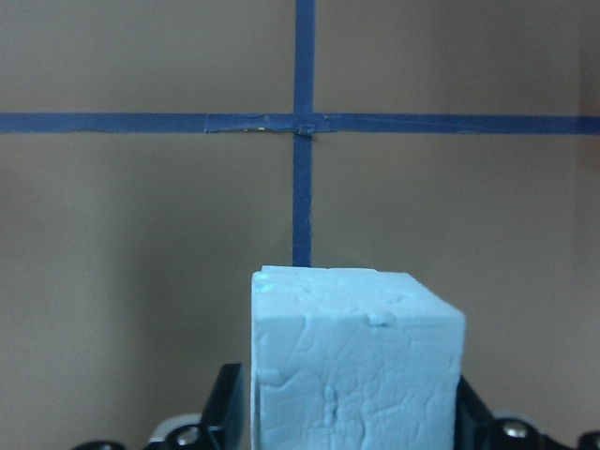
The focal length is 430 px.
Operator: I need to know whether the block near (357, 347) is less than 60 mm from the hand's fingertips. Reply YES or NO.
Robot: YES.
